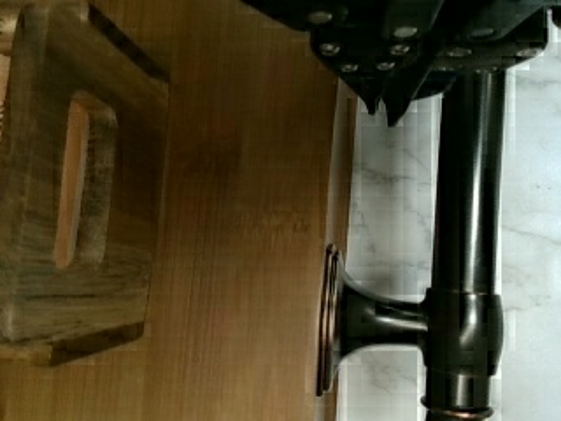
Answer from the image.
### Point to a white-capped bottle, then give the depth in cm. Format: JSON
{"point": null, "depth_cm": null}

### Where in the image can you see the wooden holder? Format: JSON
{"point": [30, 165]}

### Give the pixel coordinates of a handle. Format: JSON
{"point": [467, 218]}

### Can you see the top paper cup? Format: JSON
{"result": false}

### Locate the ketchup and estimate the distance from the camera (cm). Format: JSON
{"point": null, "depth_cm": null}

